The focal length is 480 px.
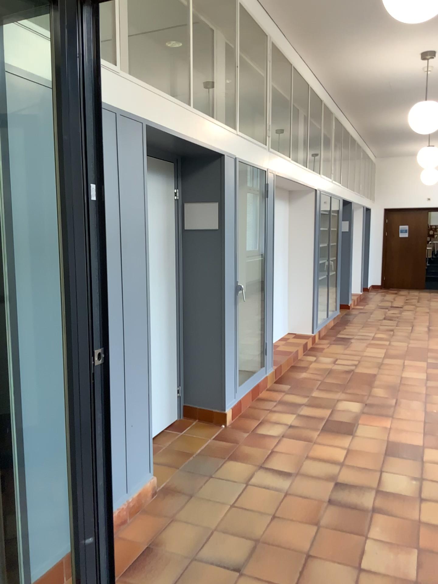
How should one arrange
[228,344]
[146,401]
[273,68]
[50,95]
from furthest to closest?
[273,68] > [228,344] > [146,401] > [50,95]

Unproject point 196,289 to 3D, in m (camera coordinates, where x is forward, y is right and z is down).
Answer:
(3.94, -0.18, 0.03)

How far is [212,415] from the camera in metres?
4.02

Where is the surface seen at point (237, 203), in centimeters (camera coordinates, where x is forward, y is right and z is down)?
(432, 17, -74)

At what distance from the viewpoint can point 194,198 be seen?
3855mm

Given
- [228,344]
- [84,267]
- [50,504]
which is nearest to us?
[84,267]

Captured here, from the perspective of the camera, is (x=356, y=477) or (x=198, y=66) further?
(x=198, y=66)

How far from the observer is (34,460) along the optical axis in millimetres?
2033

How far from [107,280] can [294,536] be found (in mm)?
1622

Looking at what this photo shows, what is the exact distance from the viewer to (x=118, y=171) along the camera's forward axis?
2.48 metres

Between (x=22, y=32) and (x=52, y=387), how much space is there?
144cm

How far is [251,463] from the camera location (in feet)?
10.7

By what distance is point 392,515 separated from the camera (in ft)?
8.74

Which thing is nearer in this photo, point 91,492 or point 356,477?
point 91,492

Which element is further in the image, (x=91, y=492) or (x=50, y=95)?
(x=50, y=95)

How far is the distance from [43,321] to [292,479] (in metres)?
1.88

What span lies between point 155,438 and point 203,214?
1757mm

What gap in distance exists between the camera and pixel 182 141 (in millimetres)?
3439

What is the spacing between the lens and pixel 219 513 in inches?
106

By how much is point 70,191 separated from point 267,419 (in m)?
3.00

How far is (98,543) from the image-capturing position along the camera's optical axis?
5.45 ft

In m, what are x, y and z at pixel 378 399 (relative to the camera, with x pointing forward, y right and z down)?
(4.51, 1.49, 1.06)

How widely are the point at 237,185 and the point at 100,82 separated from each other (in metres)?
2.18
